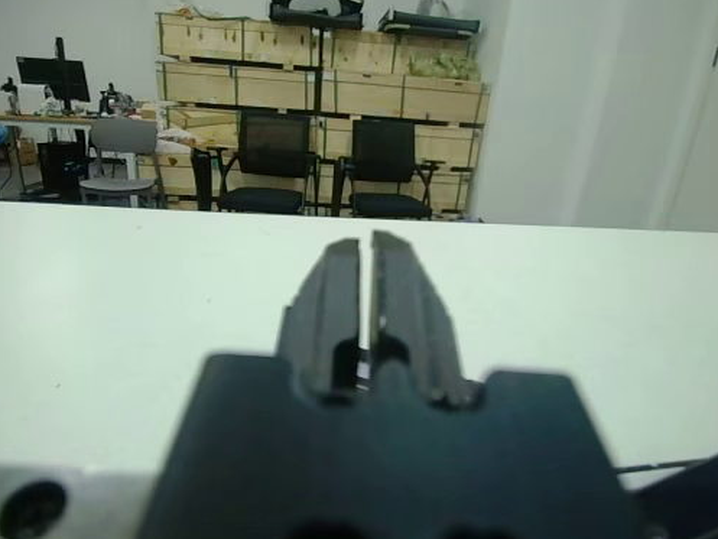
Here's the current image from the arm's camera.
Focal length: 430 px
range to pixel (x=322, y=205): 269.1 centimetres
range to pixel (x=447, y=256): 52.0 centimetres
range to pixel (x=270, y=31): 252.2 centimetres
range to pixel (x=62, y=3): 320.5 centimetres
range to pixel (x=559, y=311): 39.7 centimetres
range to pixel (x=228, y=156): 256.9 centimetres
